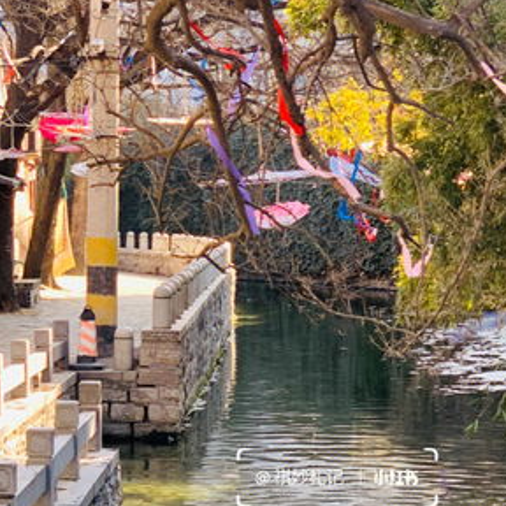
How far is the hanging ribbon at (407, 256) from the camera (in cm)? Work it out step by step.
Opposite edges: (400, 231), (400, 277)
True size ≈ 28.5 cm
Size in the image = 277 - 231 = 46 px
Focal length ≈ 1880 px
Distance = focal length × true size / size in the image = 1880 × 28.5 / 46 = 1164.8 cm
